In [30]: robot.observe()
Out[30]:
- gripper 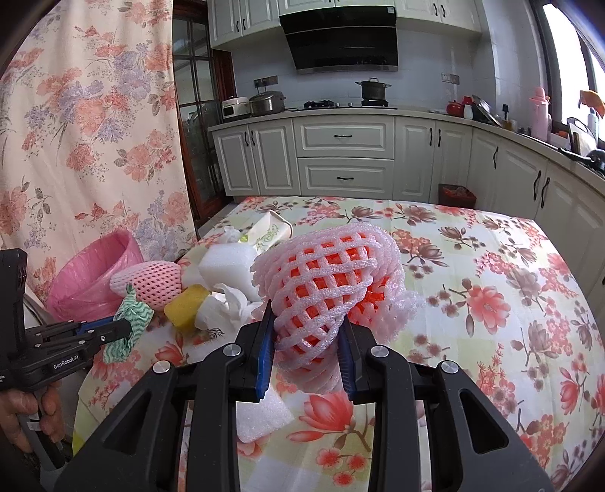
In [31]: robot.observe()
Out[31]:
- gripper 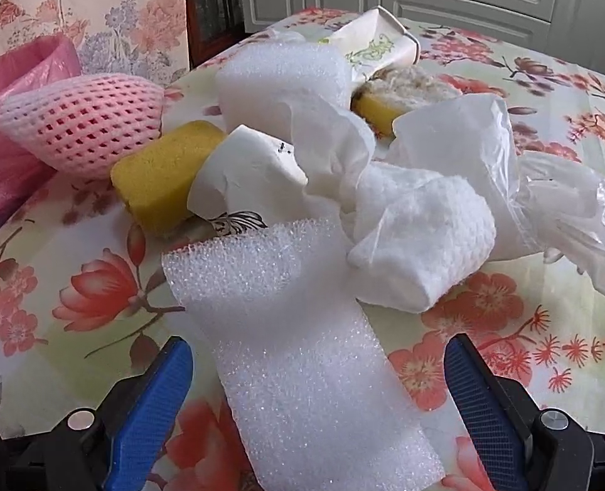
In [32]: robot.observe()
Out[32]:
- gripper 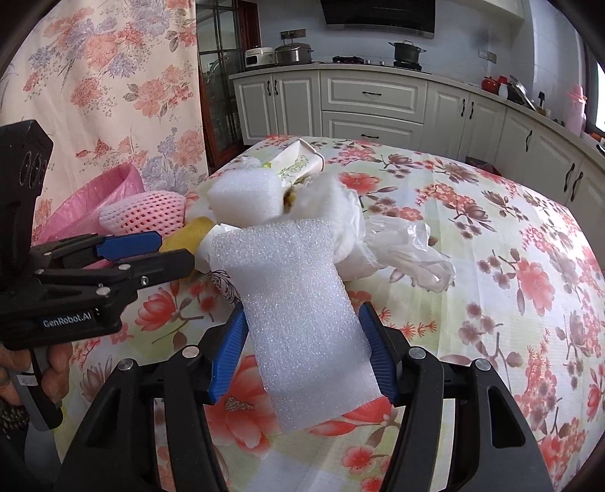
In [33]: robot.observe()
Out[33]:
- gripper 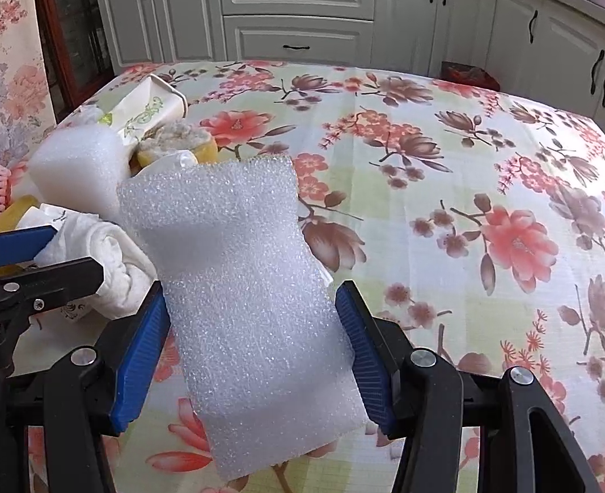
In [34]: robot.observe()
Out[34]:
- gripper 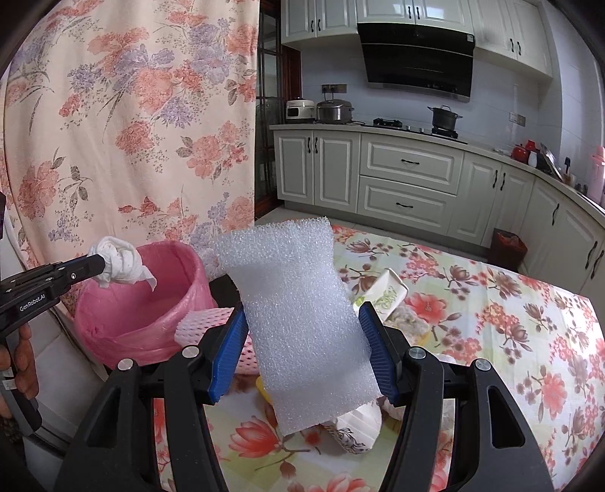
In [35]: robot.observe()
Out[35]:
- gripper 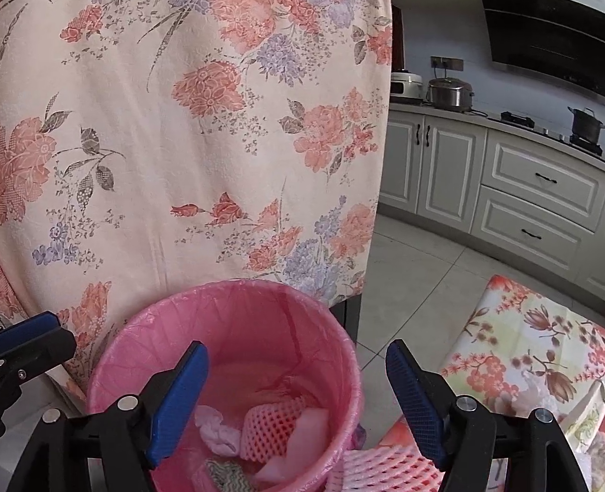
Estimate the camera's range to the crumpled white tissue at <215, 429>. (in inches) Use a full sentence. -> The distance between the camera and the crumpled white tissue at <215, 429> comes out to 12.1 in.
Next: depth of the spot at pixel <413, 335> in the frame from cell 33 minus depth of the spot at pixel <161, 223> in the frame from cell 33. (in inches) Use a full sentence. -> The depth offset of the spot at pixel <413, 335> in the frame from cell 33 relative to the spot at pixel <161, 223> in the frame from cell 33 is 4.3 in.
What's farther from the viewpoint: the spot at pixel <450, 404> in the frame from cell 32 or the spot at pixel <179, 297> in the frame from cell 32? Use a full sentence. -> Between the spot at pixel <179, 297> in the frame from cell 32 and the spot at pixel <450, 404> in the frame from cell 32, the one that lies farther from the camera is the spot at pixel <179, 297> in the frame from cell 32.
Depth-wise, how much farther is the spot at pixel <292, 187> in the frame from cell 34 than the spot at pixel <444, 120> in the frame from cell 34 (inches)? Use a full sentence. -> Along the depth axis, the spot at pixel <292, 187> in the frame from cell 34 lies beyond the spot at pixel <444, 120> in the frame from cell 34 by 27.7 in.
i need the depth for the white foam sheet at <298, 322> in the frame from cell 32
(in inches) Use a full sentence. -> The white foam sheet at <298, 322> in the frame from cell 32 appears at a camera distance of 4.1 in.
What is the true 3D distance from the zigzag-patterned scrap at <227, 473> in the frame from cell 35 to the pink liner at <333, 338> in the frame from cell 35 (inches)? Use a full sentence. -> As the crow flies, the zigzag-patterned scrap at <227, 473> in the frame from cell 35 to the pink liner at <333, 338> in the frame from cell 35 is 8.9 in.
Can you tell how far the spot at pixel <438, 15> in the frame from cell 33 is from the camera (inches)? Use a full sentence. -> The camera is separated from the spot at pixel <438, 15> in the frame from cell 33 by 49.4 in.
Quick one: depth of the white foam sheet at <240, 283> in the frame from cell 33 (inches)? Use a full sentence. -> Seen from the camera, the white foam sheet at <240, 283> in the frame from cell 33 lies at a depth of 4.2 in.
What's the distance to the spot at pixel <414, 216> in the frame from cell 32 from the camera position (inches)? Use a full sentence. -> The estimated depth of the spot at pixel <414, 216> in the frame from cell 32 from the camera is 10.5 in.
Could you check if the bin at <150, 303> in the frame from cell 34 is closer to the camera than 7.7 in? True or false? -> false
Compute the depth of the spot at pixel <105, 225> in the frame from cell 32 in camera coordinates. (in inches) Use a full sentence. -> The spot at pixel <105, 225> in the frame from cell 32 is at a depth of 8.1 in.
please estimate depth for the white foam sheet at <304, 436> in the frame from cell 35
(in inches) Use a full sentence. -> Along the camera's viewing axis, the white foam sheet at <304, 436> in the frame from cell 35 is 10.2 in out.
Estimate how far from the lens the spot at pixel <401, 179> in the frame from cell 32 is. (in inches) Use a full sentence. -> The distance between the lens and the spot at pixel <401, 179> in the frame from cell 32 is 13.0 in.
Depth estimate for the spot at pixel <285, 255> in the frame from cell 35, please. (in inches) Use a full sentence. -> As far as I can tell, the spot at pixel <285, 255> in the frame from cell 35 is 18.1 in from the camera.
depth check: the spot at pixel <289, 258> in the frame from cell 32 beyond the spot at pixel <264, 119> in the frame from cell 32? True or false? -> false
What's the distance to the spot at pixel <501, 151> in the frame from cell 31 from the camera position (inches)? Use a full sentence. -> The camera is separated from the spot at pixel <501, 151> in the frame from cell 31 by 5.3 in.
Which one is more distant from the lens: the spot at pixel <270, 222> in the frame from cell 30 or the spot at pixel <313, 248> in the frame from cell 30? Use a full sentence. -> Between the spot at pixel <270, 222> in the frame from cell 30 and the spot at pixel <313, 248> in the frame from cell 30, the greater distance from the camera belongs to the spot at pixel <270, 222> in the frame from cell 30.
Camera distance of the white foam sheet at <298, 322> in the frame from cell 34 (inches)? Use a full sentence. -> The distance between the lens and the white foam sheet at <298, 322> in the frame from cell 34 is 4.1 in.
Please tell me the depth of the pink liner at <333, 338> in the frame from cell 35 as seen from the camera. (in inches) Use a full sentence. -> In camera coordinates, the pink liner at <333, 338> in the frame from cell 35 has a depth of 9.6 in.
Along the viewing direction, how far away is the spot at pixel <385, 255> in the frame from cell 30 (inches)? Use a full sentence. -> The distance from the camera to the spot at pixel <385, 255> in the frame from cell 30 is 4.1 in.
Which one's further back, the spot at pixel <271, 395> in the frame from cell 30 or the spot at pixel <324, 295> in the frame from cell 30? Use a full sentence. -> Between the spot at pixel <271, 395> in the frame from cell 30 and the spot at pixel <324, 295> in the frame from cell 30, the more distant from the lens is the spot at pixel <271, 395> in the frame from cell 30.
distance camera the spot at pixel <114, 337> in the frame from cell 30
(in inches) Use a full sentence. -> Measured from the camera, the spot at pixel <114, 337> in the frame from cell 30 is 6.1 in away.
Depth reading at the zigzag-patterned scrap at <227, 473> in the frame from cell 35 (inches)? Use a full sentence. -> The distance between the lens and the zigzag-patterned scrap at <227, 473> in the frame from cell 35 is 10.3 in.
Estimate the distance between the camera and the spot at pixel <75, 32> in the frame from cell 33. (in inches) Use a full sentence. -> The scene depth at the spot at pixel <75, 32> in the frame from cell 33 is 59.4 in.
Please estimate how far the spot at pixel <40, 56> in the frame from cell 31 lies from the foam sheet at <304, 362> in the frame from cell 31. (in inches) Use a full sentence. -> Measured in 3D, the distance from the spot at pixel <40, 56> in the frame from cell 31 to the foam sheet at <304, 362> in the frame from cell 31 is 17.0 in.
